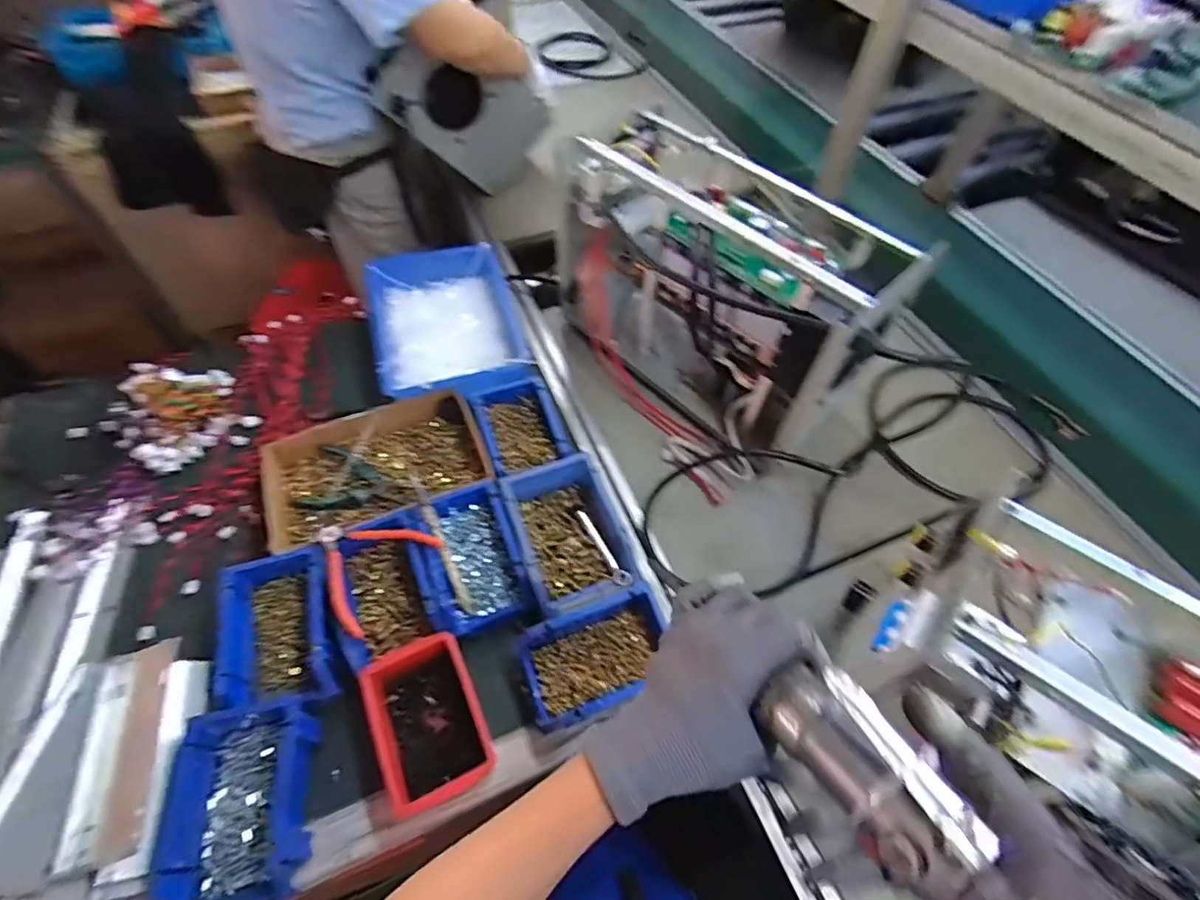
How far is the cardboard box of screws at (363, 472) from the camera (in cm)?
72.3
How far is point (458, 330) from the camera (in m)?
0.829
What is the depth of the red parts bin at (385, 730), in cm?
56.4
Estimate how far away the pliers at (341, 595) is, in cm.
60.8
